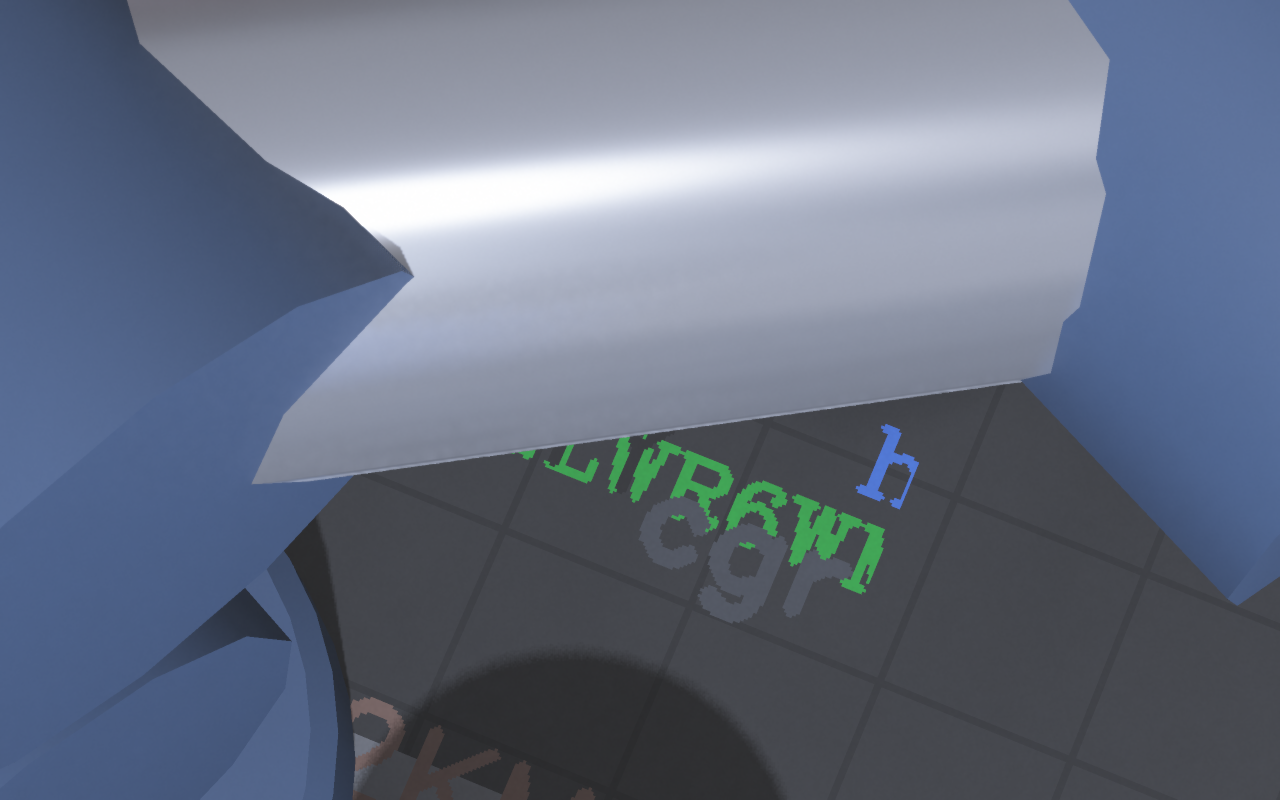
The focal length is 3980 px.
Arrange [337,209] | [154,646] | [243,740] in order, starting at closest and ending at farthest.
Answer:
[337,209], [154,646], [243,740]

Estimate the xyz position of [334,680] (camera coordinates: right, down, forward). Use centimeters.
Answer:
(-4.9, 4.5, 64.3)

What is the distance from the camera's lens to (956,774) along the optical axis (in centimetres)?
66.5

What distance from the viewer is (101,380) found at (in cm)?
40.1

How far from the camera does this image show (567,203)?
1.429 ft

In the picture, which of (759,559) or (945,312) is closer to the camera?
(945,312)

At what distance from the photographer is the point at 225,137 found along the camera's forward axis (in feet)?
1.396

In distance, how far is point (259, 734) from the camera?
25.01 inches

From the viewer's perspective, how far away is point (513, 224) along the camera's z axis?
43.5 cm

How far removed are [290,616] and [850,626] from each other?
0.097 metres

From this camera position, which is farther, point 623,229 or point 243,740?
point 243,740

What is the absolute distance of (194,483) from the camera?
0.434m

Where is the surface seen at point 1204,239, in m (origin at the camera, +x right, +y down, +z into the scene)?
(0.063, -0.018, 0.446)

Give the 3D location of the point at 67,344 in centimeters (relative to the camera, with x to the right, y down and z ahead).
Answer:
(-5.8, -0.6, 40.2)

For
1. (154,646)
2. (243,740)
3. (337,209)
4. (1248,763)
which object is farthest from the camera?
(1248,763)

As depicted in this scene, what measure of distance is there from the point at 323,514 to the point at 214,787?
0.064m

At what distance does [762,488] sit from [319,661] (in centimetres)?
8.6

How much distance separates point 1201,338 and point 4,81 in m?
0.137

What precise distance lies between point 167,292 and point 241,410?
0.023 meters

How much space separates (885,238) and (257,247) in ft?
0.245

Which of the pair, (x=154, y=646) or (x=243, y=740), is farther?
(x=243, y=740)

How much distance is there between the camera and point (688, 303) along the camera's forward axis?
0.444 m

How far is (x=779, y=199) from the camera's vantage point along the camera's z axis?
441mm
